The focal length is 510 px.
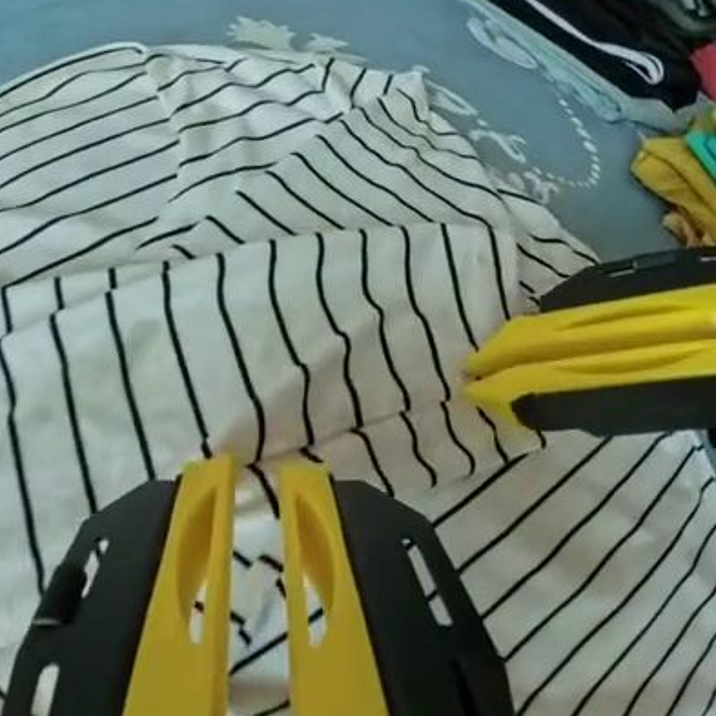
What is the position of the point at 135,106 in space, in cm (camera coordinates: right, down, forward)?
(-14.1, -18.0, 31.6)

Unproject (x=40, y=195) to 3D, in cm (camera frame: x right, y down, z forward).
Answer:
(-17.5, -10.4, 25.7)

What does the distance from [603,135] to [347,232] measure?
1.358 feet

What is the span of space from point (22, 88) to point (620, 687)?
0.528 m

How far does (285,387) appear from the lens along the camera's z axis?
0.777ft

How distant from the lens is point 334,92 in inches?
14.67

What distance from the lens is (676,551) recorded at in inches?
10.82

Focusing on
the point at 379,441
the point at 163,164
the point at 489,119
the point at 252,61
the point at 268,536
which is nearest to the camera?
the point at 268,536

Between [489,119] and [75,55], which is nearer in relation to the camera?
[75,55]

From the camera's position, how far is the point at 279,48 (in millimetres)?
406

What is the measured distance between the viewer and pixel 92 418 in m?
0.196

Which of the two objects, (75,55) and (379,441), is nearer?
(379,441)

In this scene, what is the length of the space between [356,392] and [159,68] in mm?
277

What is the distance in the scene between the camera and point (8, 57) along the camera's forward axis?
1.024 feet

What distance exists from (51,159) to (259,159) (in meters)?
0.128

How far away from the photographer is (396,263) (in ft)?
0.947

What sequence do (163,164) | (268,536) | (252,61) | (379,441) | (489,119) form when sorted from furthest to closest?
(489,119)
(252,61)
(163,164)
(379,441)
(268,536)

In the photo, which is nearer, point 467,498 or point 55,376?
point 55,376

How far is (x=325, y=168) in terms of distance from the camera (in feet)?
1.066

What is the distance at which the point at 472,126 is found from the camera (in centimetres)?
43.5

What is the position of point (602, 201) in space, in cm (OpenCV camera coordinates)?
(22.5, -15.0, 45.1)

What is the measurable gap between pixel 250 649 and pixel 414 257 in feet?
0.722

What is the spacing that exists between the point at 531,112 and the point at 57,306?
1.561 ft
